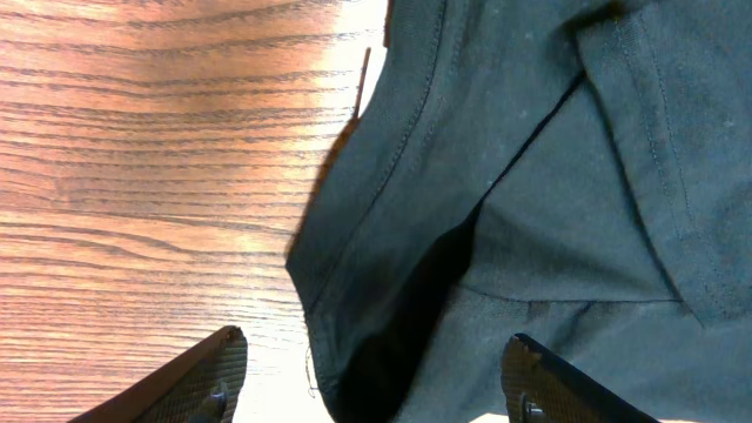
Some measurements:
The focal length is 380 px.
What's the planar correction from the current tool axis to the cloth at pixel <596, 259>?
right 10.2 centimetres and down 2.4 centimetres
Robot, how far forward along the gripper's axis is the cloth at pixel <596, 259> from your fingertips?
approximately 7.8 centimetres
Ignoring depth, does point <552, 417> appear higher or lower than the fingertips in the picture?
lower
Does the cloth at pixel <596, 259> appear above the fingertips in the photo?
yes
